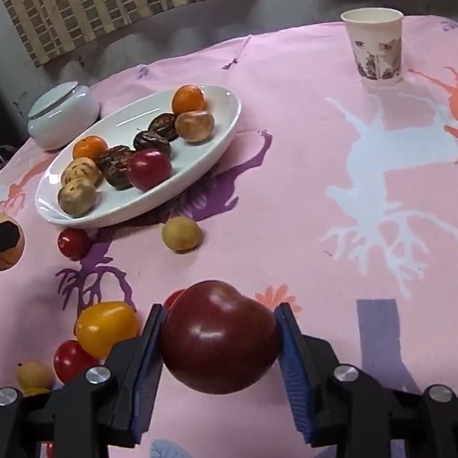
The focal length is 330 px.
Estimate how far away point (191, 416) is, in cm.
16.0
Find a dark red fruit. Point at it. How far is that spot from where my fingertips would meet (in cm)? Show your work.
Where the fingertips would meet: at (225, 320), depth ≈ 12.9 cm
Dark red fruit: at (219, 337), depth ≈ 9.6 cm
Ahead = object depth - fingertip depth = 9.6 - 12.9 = -3.3 cm
Right of the fingertips ≈ -0.2 cm
Down from the fingertips ≈ -0.4 cm
Straight-line distance = √(ahead² + right² + down²) = √((-3.3)² + (-0.2)² + (-0.4)²) = 3.3 cm
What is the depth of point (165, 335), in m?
0.102
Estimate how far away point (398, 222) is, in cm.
19.6
